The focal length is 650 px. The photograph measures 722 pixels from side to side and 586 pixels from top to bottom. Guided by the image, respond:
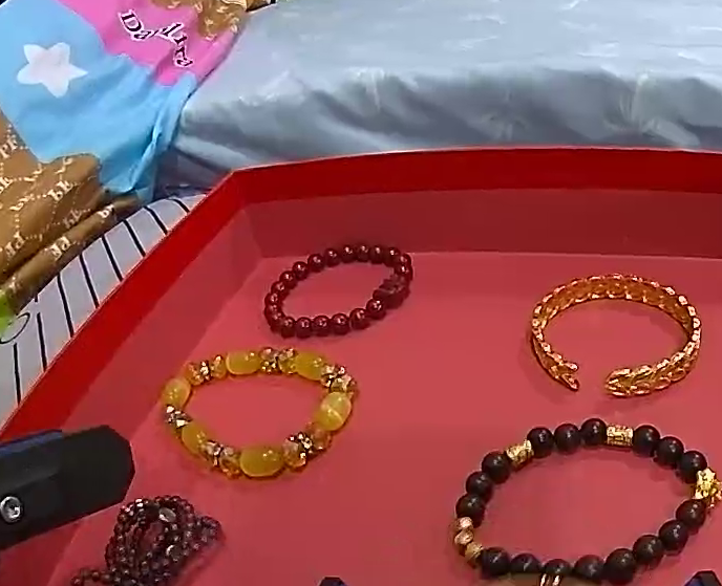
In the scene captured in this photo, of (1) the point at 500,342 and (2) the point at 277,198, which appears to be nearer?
(1) the point at 500,342

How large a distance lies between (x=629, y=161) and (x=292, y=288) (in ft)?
0.493

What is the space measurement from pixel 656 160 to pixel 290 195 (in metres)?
0.157

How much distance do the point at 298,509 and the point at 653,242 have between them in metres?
0.169

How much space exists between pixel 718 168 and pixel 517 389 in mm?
115

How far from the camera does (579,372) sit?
0.202 metres

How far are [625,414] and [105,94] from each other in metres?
0.505

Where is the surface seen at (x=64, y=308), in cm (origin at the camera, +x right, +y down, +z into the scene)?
(-17.6, 0.1, 35.8)

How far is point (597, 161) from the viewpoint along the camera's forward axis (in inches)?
9.19

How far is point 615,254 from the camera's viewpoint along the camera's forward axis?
24.9 cm

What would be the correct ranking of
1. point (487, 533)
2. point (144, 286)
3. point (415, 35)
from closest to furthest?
point (487, 533) < point (144, 286) < point (415, 35)

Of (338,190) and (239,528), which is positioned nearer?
(239,528)

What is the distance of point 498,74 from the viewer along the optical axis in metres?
0.389

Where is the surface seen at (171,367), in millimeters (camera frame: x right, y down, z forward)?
(-79, 27, 260)

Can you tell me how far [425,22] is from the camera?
540 mm

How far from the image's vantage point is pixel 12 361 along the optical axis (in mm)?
327

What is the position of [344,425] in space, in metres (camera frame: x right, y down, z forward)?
(-0.006, 0.043, 0.211)

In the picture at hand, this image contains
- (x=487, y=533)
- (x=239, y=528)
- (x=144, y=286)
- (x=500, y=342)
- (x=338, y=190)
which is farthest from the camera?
(x=338, y=190)

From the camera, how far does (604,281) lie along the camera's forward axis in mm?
228

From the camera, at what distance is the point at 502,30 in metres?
0.470

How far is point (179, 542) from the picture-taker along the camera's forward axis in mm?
181

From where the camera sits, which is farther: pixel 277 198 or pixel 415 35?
pixel 415 35

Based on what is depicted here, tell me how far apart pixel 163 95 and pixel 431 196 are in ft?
1.140
